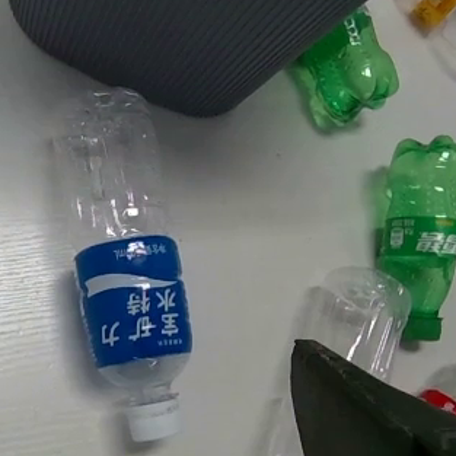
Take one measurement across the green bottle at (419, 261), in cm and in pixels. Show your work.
Actual size: about 15.5 cm
Endpoints: (410, 338), (434, 140)
Size in pixels = sqrt((434 - 410)^2 + (338 - 140)^2) = 199 px
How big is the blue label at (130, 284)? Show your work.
Actual size: about 6.6 cm
Endpoints: (123, 239), (143, 357)
Size in pixels = sqrt((143 - 123)^2 + (357 - 239)^2) = 120 px
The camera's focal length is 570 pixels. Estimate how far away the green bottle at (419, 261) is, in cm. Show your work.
Distance from the camera = focal length * actual size / size in pixels = 570 * 15.5 / 199 = 44.4 cm
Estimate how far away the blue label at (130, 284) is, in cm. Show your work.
Distance from the camera = focal length * actual size / size in pixels = 570 * 6.6 / 120 = 31.4 cm
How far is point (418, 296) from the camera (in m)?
0.44
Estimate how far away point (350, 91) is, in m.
0.45
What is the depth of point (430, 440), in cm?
7.9
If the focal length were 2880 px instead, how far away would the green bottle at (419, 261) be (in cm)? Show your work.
Distance from the camera = focal length * actual size / size in pixels = 2880 * 15.5 / 199 = 224.3 cm
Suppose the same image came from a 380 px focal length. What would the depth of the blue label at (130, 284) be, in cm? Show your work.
Distance from the camera = focal length * actual size / size in pixels = 380 * 6.6 / 120 = 20.9 cm
